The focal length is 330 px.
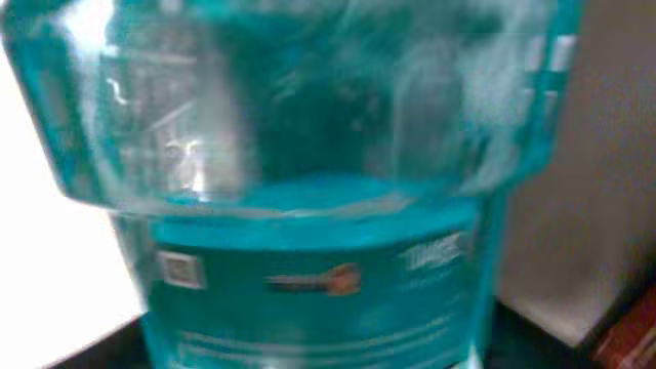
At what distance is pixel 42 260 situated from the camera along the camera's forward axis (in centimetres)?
9.3

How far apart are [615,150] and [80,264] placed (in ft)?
0.48

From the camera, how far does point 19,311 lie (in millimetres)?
98

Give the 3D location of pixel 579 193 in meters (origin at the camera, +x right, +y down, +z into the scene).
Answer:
(0.065, 0.002, 0.086)

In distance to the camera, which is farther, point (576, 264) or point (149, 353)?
point (576, 264)

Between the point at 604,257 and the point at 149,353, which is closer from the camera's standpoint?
the point at 149,353

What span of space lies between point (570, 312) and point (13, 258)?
16.2 cm

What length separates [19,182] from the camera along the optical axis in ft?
0.28

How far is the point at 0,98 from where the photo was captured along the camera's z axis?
82mm

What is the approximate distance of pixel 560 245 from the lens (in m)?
0.09

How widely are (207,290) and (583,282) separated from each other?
0.336 ft

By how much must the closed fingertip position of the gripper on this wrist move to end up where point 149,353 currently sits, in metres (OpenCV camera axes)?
(-0.035, 0.000, -0.029)

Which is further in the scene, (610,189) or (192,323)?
(610,189)

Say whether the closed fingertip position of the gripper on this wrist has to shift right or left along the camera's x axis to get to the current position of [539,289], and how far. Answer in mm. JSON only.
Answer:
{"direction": "right", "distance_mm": 62}

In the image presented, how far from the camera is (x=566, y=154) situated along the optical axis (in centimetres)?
8.4

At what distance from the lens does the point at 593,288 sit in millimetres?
96

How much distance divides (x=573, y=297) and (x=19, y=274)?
0.16 meters

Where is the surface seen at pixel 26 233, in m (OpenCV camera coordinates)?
(-0.083, 0.013, 0.090)

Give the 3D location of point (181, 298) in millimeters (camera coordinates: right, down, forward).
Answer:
(-26, 20, 58)

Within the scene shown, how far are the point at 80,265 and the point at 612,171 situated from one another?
5.76 inches

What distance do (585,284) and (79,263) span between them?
146mm

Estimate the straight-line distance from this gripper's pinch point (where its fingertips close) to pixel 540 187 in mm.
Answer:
66

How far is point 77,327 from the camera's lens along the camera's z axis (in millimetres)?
101

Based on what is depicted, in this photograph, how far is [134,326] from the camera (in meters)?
0.07
